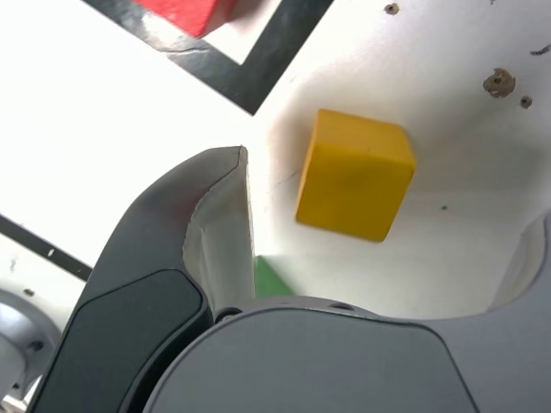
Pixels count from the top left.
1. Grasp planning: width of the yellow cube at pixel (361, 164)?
4.1 cm
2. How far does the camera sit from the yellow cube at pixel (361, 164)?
14.4 cm
